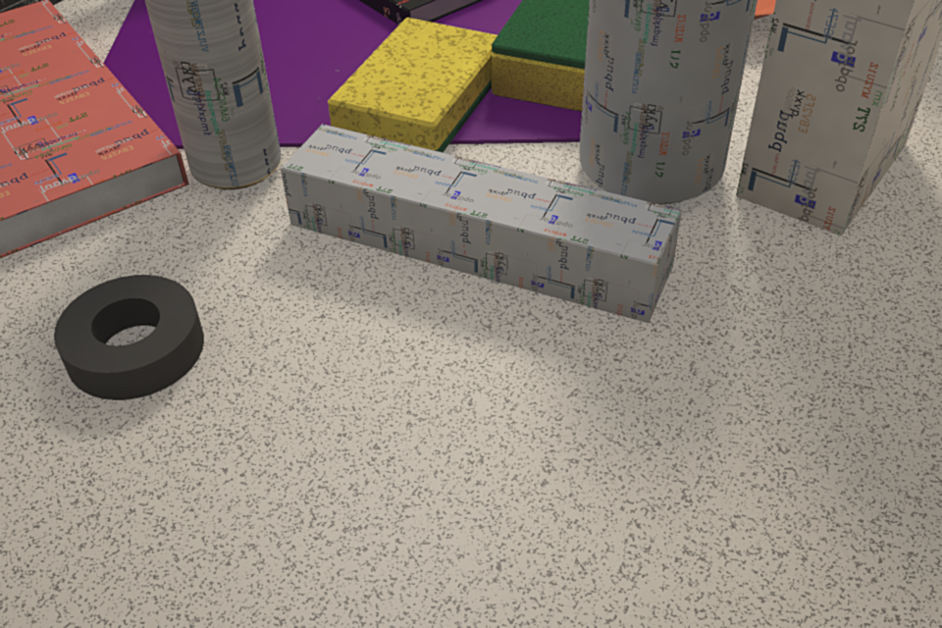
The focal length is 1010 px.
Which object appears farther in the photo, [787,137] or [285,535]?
[787,137]

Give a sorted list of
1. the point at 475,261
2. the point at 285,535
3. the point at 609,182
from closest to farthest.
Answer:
1. the point at 285,535
2. the point at 475,261
3. the point at 609,182

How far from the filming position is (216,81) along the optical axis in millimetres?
525

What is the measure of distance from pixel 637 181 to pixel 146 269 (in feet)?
0.870

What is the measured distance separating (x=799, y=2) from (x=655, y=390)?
196 mm

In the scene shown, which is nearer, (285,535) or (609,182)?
(285,535)

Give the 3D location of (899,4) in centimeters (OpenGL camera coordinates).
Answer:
(19.1, 13.8, -45.2)

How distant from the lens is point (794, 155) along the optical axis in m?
0.530

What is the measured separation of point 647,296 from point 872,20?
0.162m

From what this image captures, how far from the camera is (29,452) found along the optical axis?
1.472ft

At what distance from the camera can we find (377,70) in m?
0.617

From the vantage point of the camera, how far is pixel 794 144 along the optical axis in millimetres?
526

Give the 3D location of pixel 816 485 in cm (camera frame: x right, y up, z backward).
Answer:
(14.6, -7.2, -42.8)

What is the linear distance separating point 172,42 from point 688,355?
300mm

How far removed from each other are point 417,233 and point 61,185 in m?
0.199

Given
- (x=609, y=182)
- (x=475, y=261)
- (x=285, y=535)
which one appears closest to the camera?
(x=285, y=535)

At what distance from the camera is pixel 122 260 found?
0.540 m

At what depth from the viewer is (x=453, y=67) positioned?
24.32 inches

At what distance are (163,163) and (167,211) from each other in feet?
0.090

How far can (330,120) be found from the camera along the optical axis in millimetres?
626

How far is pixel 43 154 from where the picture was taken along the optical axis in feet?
1.874

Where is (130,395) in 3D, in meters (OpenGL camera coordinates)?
(-0.158, -0.038, -0.468)
